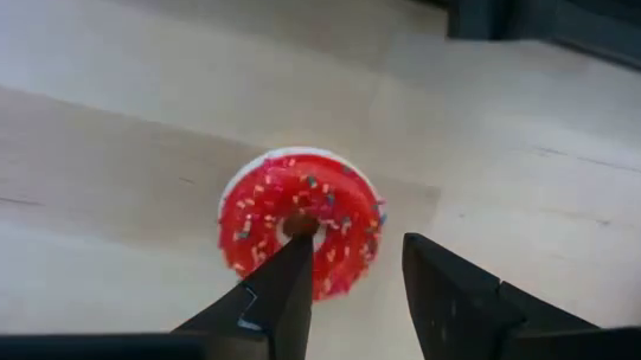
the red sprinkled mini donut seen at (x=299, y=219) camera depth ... 10.7 cm
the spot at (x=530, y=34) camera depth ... 10.6 cm
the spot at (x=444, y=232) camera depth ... 13.8 cm
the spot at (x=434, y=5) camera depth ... 11.1 cm
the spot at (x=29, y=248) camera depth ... 12.8 cm
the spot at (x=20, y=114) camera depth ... 11.4 cm
